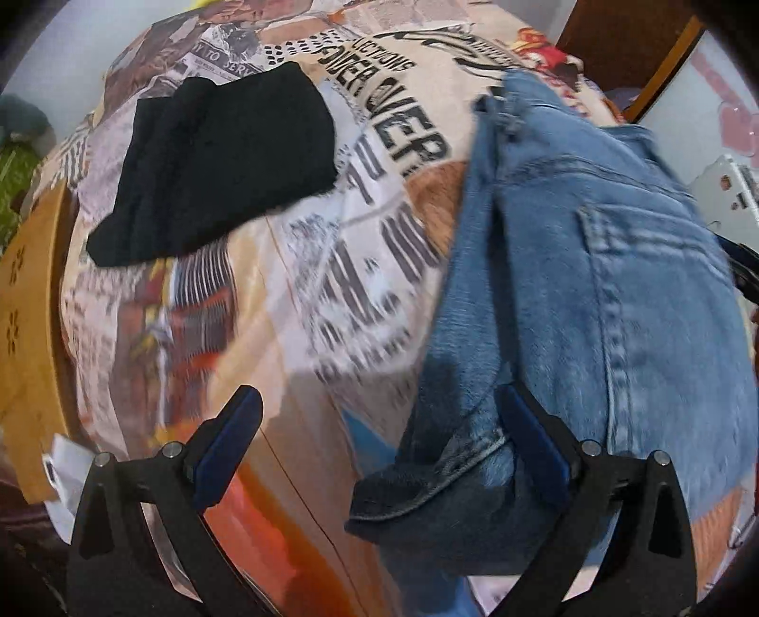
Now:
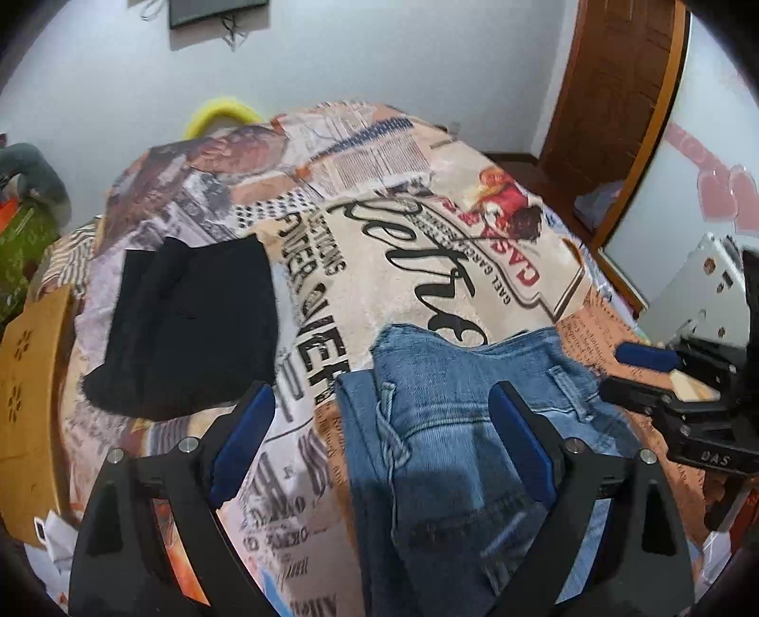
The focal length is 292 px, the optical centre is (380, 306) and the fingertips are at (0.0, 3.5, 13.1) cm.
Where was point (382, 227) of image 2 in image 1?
[442, 43]
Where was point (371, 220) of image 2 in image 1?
[429, 39]
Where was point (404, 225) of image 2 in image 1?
[463, 46]
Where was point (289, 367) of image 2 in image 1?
[364, 147]
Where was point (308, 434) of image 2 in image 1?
[398, 212]
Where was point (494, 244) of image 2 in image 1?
[547, 77]
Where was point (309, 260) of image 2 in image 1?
[366, 68]
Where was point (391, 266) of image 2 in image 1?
[461, 69]
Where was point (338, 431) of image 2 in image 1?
[434, 206]
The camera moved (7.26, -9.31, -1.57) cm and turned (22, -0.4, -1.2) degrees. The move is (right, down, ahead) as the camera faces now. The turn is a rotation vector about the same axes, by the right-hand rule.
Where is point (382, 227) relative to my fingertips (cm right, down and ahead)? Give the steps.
In image 1: (442, 43)
Lens distortion: too large to triangulate
Depth by eye ≈ 32.0 cm
Right of the camera ≈ 0.2 cm
Down from the camera ≈ -8.9 cm
Offset = (right, down, depth) - fingertips = (0.2, -8.9, 32.0) - (0.0, 3.5, 13.1) = (0.2, -12.4, 18.9) cm
Between the fingers? no
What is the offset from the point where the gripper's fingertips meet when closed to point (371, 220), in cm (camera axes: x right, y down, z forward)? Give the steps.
In image 1: (429, 39)
Lens distortion: too large to triangulate
Depth by eye ≈ 33.1 cm
Right of the camera ≈ -1.0 cm
Down from the camera ≈ -10.0 cm
Offset = (right, down, depth) - fingertips = (-1.0, -10.0, 33.1) - (0.0, 3.5, 13.1) = (-1.0, -13.5, 20.0) cm
Between the fingers? no
